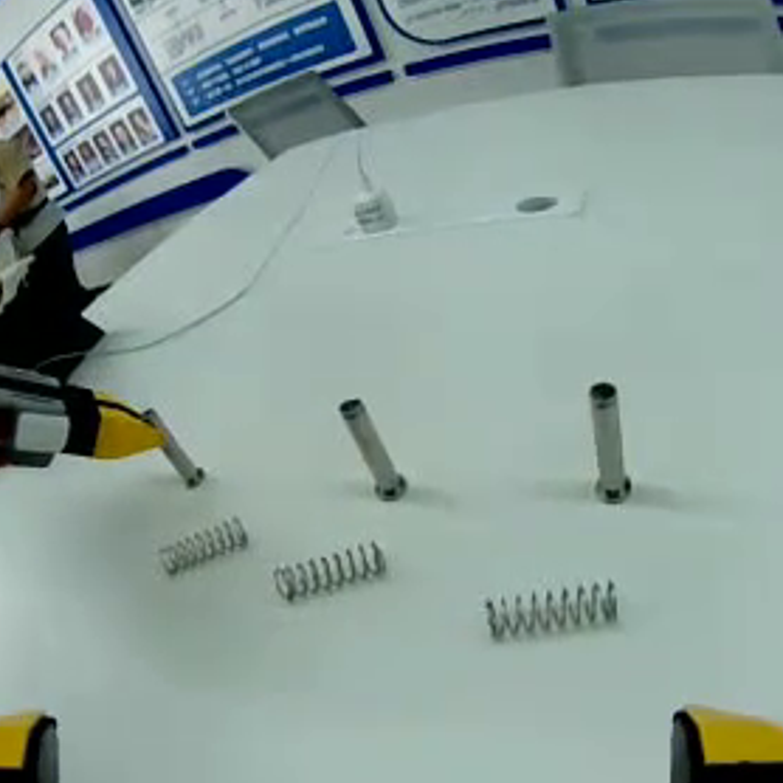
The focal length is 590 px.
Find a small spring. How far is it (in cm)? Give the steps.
Location: (350, 564)
Edge pixels: (276, 587), (385, 557)
Span in pixels = √((385 - 276)² + (587 - 557)²) = 113 px
Real span ≈ 5.5 cm
Distance = focal length × real span / span in pixels = 590 × 5.5 / 113 = 28.7 cm
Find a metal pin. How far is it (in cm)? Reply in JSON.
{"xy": [390, 485], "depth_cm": 30.0}
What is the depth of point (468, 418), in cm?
32.7
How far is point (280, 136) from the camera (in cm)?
150.0
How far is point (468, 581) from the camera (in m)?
0.25
